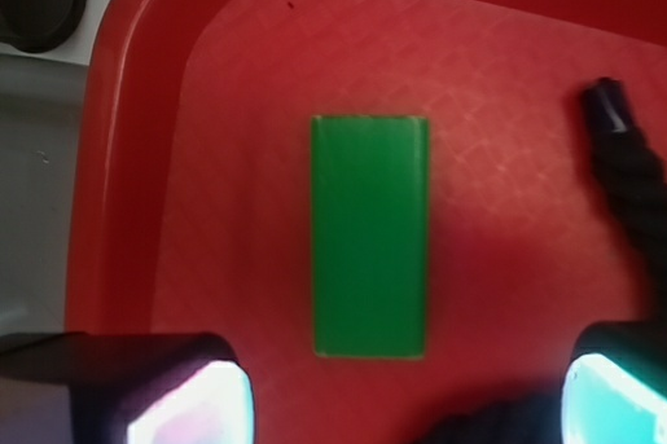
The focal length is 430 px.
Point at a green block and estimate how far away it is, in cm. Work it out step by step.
Position in the image: (369, 162)
Opposite edges: (370, 117), (370, 356)
Size in the image = 356 - 117 = 239 px
Actual size ≈ 7.4 cm
Distance = focal length * actual size / size in the image = 430 * 7.4 / 239 = 13.3 cm
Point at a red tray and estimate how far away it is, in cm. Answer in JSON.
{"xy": [275, 11], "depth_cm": 14.1}
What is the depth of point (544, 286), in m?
0.146
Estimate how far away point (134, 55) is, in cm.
12.7
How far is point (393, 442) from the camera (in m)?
0.150
